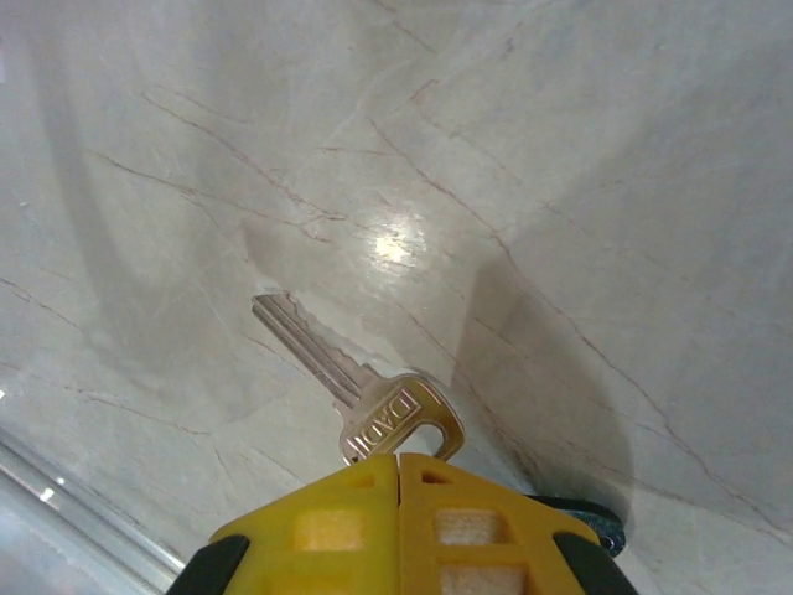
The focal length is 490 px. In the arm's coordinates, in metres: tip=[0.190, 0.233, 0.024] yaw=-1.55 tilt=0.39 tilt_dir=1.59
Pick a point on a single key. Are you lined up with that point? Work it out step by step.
Single key: at (359, 384)
Going straight down, the gripper lands at: (422, 436)
Offset right in the picture ~ -0.015 m
Offset up in the picture ~ 0.008 m
Picture right, in the arm's axes = (cos(yaw), sin(yaw)) = (cos(-1.55), sin(-1.55)) = (0.021, -1.000)
Picture up, in the arm's axes = (-sin(yaw), cos(yaw)) = (1.000, 0.021)
Move = offset right * picture right + offset up * picture up = -0.015 * (0.021, -1.000) + 0.008 * (1.000, 0.021) = (0.008, 0.015) m
Target = tip + move = (0.190, 0.233) + (0.008, 0.015) = (0.198, 0.248) m
Distance to move = sqrt(0.008**2 + 0.015**2) = 0.017 m
Lined up (within 0.02 m)? 0.017 < 0.02, so yes
